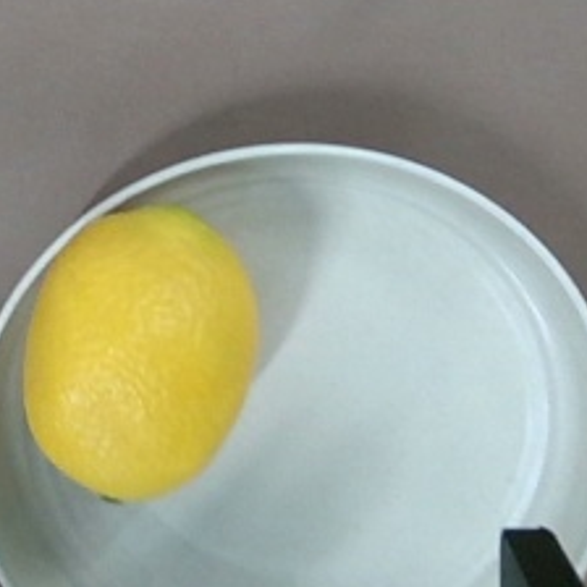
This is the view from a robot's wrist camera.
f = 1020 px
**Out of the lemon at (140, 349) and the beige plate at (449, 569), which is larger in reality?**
beige plate

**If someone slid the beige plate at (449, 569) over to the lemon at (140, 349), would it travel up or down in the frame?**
up

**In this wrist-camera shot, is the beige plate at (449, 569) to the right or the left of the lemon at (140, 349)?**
right

